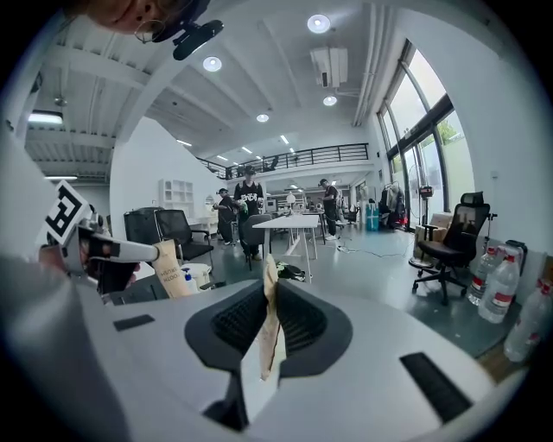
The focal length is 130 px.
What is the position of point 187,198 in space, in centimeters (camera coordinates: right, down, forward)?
(-267.4, -58.8, 351.5)

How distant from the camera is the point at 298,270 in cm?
137.3

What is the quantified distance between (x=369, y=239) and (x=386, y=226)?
168.9 centimetres

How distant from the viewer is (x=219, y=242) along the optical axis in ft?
12.098

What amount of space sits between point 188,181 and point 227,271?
331.0 centimetres

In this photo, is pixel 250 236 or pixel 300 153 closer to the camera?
pixel 250 236

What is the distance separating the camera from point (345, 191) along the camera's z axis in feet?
23.261

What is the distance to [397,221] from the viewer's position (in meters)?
3.034

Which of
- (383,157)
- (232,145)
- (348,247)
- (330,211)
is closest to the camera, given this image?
(348,247)

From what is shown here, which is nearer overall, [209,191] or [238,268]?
[238,268]

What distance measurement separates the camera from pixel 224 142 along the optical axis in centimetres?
681.6

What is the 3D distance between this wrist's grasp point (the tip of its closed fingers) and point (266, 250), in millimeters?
1186

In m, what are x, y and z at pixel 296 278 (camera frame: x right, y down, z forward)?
(0.222, 0.635, 1.291)

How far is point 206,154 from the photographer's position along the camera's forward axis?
24.906 ft

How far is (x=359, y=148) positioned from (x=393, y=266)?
17.642ft

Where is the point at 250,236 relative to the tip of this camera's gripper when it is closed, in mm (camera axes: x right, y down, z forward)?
(-325, 191, 1556)

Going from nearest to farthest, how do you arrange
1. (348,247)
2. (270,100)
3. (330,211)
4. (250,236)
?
1. (250,236)
2. (348,247)
3. (330,211)
4. (270,100)

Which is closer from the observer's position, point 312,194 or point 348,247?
point 348,247

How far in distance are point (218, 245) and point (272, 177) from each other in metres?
4.329

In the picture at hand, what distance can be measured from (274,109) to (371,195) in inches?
233.54

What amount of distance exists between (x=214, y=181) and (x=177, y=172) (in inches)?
60.81

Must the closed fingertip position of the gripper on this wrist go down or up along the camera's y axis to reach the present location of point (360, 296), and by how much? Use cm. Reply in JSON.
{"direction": "down", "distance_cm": 71.6}

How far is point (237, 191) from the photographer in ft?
7.017

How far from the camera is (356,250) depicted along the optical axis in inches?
86.63

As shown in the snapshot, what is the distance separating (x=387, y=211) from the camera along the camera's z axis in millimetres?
3394

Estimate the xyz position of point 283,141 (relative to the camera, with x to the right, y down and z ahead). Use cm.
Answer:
(44.5, -422.5, 651.1)

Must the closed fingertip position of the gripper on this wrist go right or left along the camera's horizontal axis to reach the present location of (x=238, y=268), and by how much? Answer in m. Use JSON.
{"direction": "left", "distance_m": 0.544}
